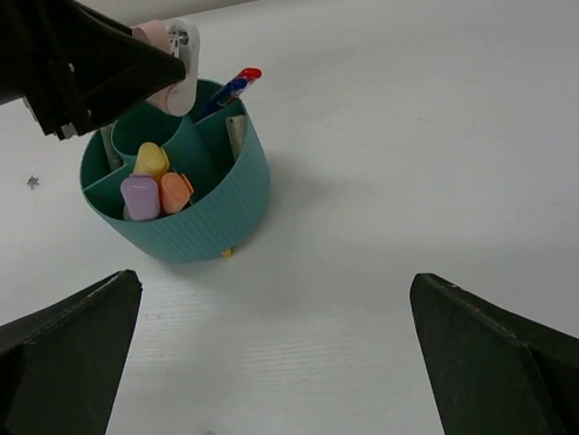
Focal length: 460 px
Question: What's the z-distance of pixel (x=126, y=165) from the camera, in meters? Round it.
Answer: About 0.37m.

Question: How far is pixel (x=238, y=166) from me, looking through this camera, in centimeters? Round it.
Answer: Roughly 34cm from the viewpoint.

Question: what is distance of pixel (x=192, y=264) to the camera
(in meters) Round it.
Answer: Looks like 0.42m.

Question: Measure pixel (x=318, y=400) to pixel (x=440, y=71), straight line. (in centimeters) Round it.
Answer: That's roughly 33cm.

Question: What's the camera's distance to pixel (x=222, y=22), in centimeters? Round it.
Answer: 59cm or so.

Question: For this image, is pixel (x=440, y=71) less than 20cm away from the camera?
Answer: No.

